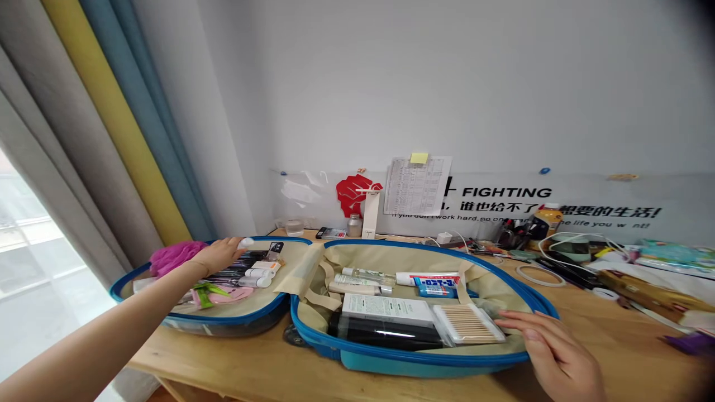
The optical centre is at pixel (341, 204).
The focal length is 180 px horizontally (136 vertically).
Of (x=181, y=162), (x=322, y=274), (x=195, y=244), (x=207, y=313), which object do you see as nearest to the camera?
(x=207, y=313)

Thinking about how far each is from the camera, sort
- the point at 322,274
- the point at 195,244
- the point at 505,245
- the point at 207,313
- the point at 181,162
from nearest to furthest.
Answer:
1. the point at 207,313
2. the point at 322,274
3. the point at 195,244
4. the point at 181,162
5. the point at 505,245

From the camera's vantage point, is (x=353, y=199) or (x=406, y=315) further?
(x=353, y=199)

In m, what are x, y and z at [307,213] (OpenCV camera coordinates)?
(-0.172, 0.063, 0.890)

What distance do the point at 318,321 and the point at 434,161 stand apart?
69.9 cm

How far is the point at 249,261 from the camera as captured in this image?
528 mm

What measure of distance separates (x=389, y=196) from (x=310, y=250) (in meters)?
0.442

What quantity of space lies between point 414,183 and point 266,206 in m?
0.650

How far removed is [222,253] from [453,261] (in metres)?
0.582

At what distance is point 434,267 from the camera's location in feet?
1.615

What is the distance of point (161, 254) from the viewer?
47.0 cm

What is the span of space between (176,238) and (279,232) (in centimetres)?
38.6

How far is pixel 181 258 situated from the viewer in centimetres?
45.6

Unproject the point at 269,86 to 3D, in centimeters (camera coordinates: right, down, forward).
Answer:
(-26.6, -57.9, 65.1)

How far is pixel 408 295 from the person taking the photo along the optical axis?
416mm

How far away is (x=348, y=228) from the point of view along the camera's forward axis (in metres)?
0.784

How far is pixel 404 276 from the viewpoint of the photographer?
45.6 cm

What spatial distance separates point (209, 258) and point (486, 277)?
0.612 m

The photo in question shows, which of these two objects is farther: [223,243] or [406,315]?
[223,243]

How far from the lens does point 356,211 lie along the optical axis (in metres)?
0.787

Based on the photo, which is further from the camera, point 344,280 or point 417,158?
point 417,158

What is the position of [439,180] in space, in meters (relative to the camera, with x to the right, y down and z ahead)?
(0.371, -0.120, 0.669)

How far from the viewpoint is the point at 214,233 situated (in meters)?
0.738
